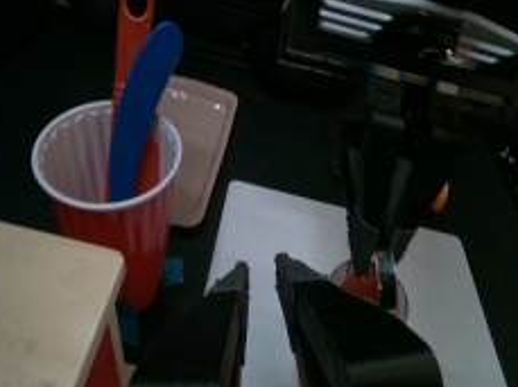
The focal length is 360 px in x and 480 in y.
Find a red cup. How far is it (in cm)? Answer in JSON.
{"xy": [71, 152], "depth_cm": 25.5}
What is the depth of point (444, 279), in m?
0.35
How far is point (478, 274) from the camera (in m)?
0.36
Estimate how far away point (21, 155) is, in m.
0.38
